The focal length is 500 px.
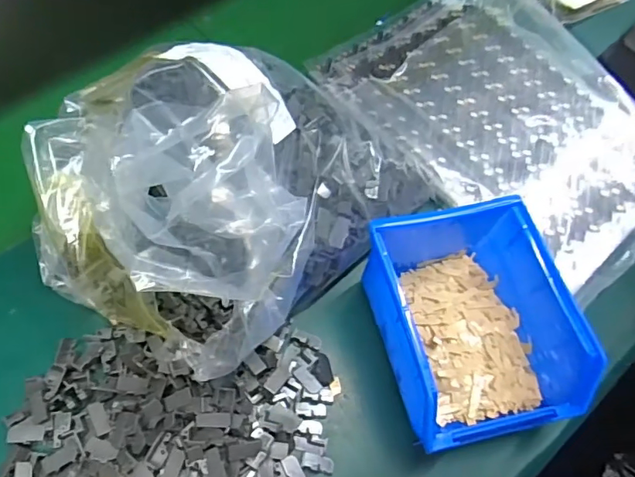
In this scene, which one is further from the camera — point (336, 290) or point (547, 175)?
point (547, 175)

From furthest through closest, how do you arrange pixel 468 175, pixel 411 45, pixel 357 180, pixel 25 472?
pixel 411 45 → pixel 468 175 → pixel 357 180 → pixel 25 472

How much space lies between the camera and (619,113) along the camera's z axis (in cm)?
47.5

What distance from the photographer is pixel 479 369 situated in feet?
1.110

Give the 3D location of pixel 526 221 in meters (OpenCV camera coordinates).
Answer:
(0.131, -0.008, 0.341)

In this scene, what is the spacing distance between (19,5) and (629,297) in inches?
26.10

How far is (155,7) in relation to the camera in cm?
68.0

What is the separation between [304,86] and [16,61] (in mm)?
395

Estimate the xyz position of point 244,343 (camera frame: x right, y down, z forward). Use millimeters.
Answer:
(-49, 70, 321)

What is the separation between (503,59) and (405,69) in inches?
3.71

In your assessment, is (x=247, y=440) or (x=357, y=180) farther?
(x=357, y=180)

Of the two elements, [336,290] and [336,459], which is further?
[336,290]

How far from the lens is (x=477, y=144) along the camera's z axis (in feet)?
1.467

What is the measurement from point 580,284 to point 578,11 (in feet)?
1.040

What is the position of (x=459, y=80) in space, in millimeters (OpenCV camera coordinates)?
(123, -137, 485)

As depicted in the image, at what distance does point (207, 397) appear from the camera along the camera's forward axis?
30.2 cm

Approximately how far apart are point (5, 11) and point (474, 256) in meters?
0.558

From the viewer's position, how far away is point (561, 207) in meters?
0.428

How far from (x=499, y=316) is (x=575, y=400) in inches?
2.75

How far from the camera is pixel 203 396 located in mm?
298

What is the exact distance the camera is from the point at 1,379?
0.300 m

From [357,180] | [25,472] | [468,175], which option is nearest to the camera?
[25,472]

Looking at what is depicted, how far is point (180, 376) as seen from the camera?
0.303 meters
